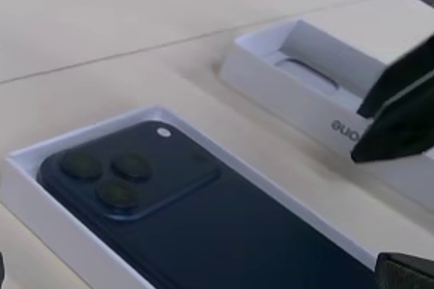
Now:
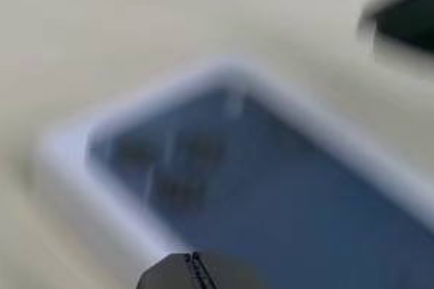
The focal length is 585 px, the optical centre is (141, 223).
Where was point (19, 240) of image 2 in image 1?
out of view
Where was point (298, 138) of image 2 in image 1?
moved
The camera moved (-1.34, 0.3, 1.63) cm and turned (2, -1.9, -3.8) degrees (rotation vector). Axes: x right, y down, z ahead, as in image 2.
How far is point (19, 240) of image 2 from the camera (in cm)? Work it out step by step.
Same point in image 1: out of view, so can't triangulate
Estimated depth ≈ 16.9 cm
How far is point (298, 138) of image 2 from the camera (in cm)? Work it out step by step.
Same point in image 1: it moved, so can't triangulate
Estimated depth ≈ 20.1 cm
